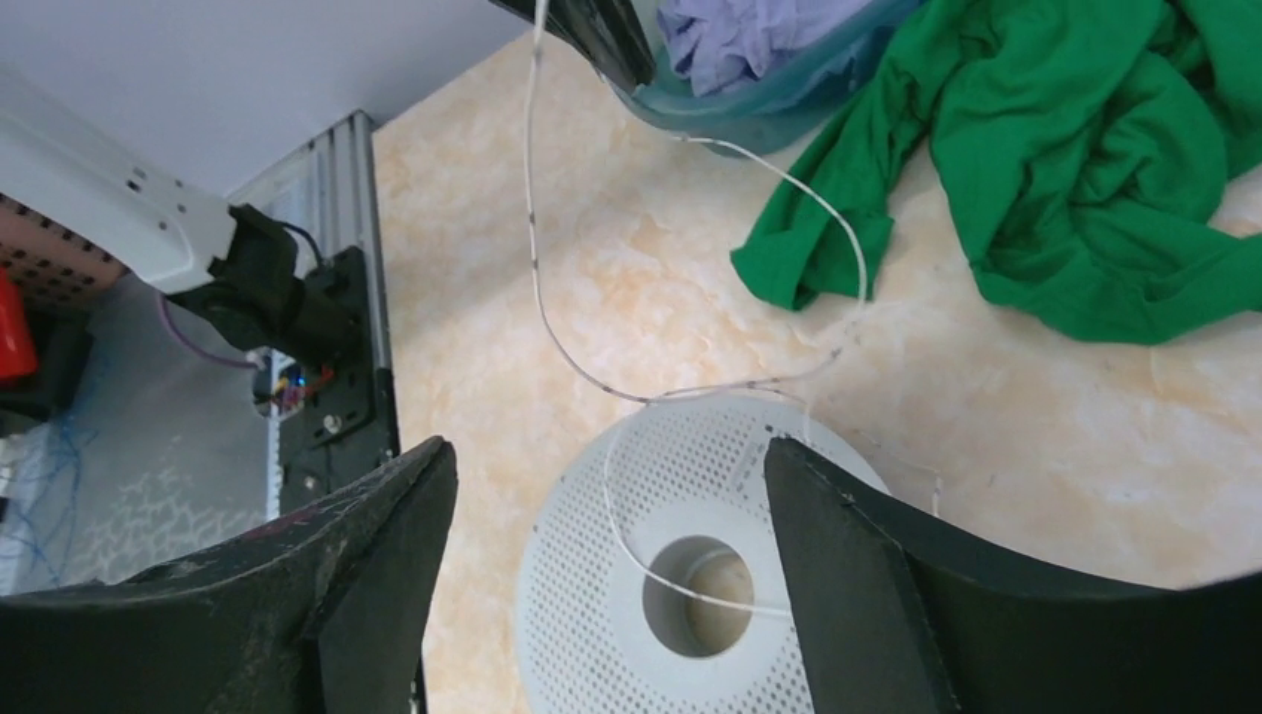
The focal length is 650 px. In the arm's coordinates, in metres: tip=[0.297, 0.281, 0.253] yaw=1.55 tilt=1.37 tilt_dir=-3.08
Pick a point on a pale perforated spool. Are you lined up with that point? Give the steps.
Pale perforated spool: pixel (685, 469)
Spot straight below the gripper: (763, 570)
Gap right in the image ≈ -0.035 m
Gap up in the image ≈ 0.051 m
Image right, in the arm's axes = (cos(yaw), sin(yaw)) = (cos(1.55), sin(1.55)) = (0.021, 1.000)
Image up, in the arm's axes = (-sin(yaw), cos(yaw)) = (-1.000, 0.021)
Move = gap right · image right + gap up · image up = -0.035 · (0.021, 1.000) + 0.051 · (-1.000, 0.021) = (-0.052, -0.034) m
Target = tip + move = (0.297, 0.281) + (-0.052, -0.034) = (0.245, 0.247) m
Distance to move = √((-0.052)² + (-0.034)²) = 0.062 m
Lined up (within 0.02 m)? 0.062 ≥ 0.02, so no
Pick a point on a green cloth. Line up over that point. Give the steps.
Green cloth: pixel (1079, 103)
Spot straight below the gripper: (763, 570)
Gap right in the image ≈ 0.189 m
Gap up in the image ≈ 0.226 m
Image right, in the arm's axes = (cos(yaw), sin(yaw)) = (cos(1.55), sin(1.55)) = (0.021, 1.000)
Image up, in the arm's axes = (-sin(yaw), cos(yaw)) = (-1.000, 0.021)
Move = gap right · image right + gap up · image up = 0.189 · (0.021, 1.000) + 0.226 · (-1.000, 0.021) = (-0.222, 0.194) m
Target = tip + move = (0.297, 0.281) + (-0.222, 0.194) = (0.075, 0.475) m
Distance to move = √((-0.222)² + 0.194²) = 0.295 m
Lined up before the move (within 0.02 m)? 0.295 ≥ 0.02, so no
